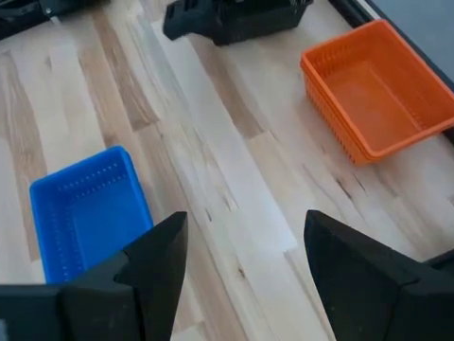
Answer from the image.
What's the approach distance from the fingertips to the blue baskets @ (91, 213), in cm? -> Approx. 24.6 cm.
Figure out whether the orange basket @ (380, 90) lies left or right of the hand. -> Right.
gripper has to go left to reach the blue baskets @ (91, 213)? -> Yes.
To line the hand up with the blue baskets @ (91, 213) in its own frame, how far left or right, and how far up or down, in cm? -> Left: 16.7 cm; down: 12.8 cm.
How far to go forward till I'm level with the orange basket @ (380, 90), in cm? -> Approx. 32.0 cm.
